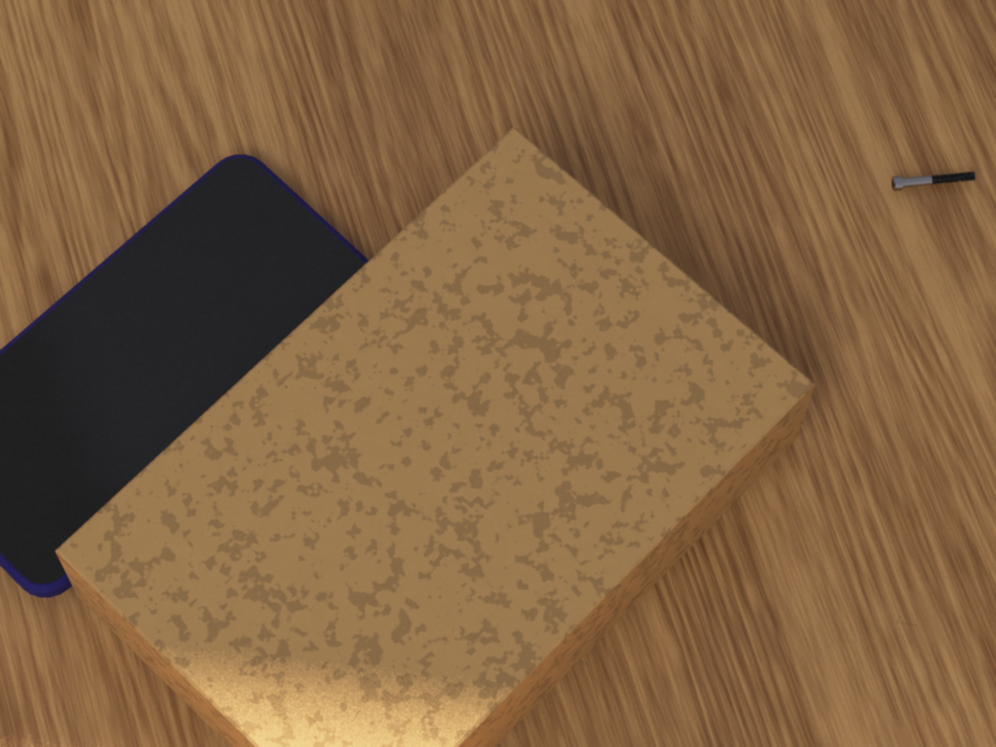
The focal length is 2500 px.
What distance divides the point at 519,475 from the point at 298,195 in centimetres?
13.0

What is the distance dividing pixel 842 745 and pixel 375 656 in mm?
138

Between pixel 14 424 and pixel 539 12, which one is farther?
pixel 539 12

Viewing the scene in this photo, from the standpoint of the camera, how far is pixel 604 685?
71.3cm

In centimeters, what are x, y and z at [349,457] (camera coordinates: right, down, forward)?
(-4.1, 2.3, 69.1)

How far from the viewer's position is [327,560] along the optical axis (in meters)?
0.680

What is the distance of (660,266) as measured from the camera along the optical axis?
0.714 m

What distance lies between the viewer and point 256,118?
0.782m

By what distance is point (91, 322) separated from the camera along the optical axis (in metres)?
0.746

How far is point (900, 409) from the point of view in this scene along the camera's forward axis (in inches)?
29.37

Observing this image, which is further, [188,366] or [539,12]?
[539,12]

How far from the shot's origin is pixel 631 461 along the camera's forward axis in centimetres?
69.2

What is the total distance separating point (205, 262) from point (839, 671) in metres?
0.224

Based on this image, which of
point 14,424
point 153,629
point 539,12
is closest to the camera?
point 153,629

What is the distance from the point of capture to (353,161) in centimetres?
77.6

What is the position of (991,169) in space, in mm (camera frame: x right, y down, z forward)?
(153, -63, 777)

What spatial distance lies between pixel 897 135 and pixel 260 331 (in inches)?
8.19
